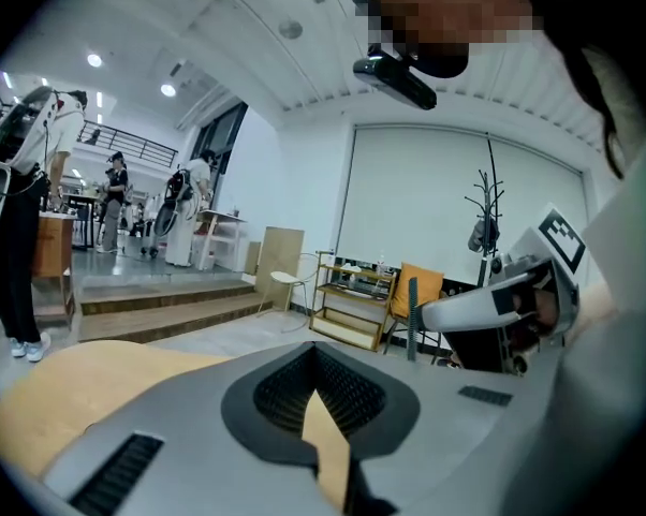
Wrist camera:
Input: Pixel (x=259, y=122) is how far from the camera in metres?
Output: about 2.43 meters
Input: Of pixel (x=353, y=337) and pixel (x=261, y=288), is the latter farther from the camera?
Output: yep
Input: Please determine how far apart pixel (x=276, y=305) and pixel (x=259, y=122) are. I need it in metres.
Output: about 3.27 meters
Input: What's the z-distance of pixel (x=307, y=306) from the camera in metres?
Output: about 1.86 meters
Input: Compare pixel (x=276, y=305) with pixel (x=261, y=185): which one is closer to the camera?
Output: pixel (x=276, y=305)
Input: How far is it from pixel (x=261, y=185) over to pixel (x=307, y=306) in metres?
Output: about 1.90 meters
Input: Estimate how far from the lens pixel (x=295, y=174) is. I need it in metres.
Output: about 2.03 meters
